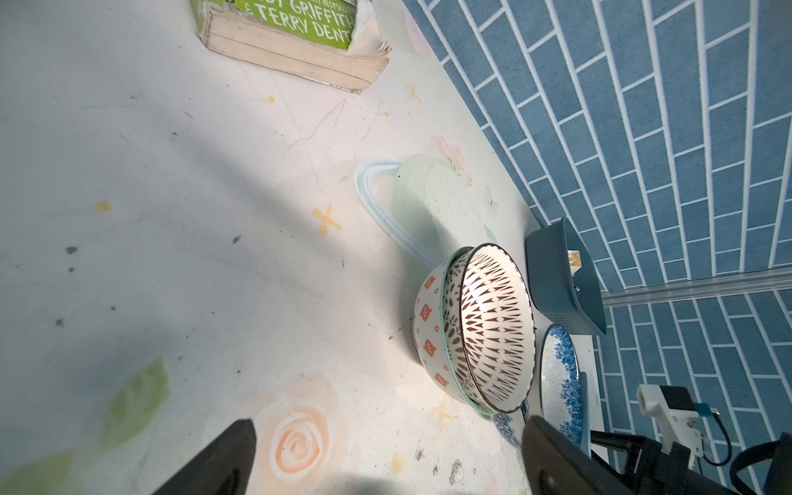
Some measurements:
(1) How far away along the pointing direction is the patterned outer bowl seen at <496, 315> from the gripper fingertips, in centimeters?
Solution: It's 14.5 centimetres.
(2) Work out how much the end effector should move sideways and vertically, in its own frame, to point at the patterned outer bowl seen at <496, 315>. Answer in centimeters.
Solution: Go 10.0 centimetres right and 6.6 centimetres down.
